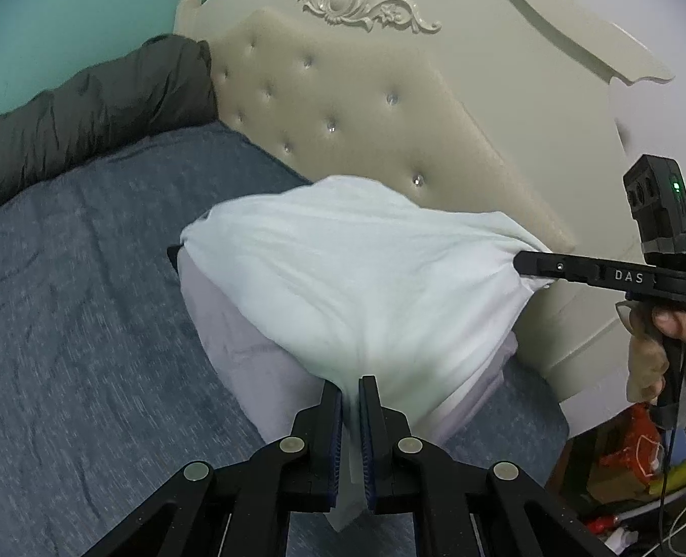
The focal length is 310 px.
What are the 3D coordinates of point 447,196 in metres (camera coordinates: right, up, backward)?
(0.164, 0.130, -0.450)

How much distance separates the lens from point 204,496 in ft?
0.16

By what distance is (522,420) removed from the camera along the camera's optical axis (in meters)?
0.39

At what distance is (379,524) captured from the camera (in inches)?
10.93

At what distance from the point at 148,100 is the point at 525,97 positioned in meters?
0.73

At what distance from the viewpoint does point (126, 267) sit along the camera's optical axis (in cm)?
41.1

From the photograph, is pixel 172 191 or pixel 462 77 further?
pixel 172 191

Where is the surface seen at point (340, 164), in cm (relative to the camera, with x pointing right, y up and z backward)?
(-0.5, 21.6, -55.1)

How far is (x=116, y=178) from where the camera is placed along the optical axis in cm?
51.4

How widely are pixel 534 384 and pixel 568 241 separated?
26.2cm

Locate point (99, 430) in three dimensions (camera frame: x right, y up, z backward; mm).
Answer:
(-310, -191, -259)

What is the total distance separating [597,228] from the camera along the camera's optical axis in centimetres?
30.5

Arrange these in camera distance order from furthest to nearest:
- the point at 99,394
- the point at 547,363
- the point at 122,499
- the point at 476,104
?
the point at 547,363
the point at 476,104
the point at 99,394
the point at 122,499

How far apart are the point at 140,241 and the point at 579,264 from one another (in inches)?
23.60

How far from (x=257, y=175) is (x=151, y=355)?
0.42 m

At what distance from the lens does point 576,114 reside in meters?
0.26

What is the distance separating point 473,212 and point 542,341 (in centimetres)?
25.4

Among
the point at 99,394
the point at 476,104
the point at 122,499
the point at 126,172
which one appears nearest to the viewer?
the point at 122,499

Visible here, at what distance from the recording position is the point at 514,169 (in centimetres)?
36.3

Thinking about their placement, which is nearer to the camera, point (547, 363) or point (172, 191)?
point (547, 363)

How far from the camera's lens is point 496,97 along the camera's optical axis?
325 mm

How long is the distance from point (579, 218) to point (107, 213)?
803mm

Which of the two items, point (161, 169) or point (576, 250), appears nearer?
point (576, 250)
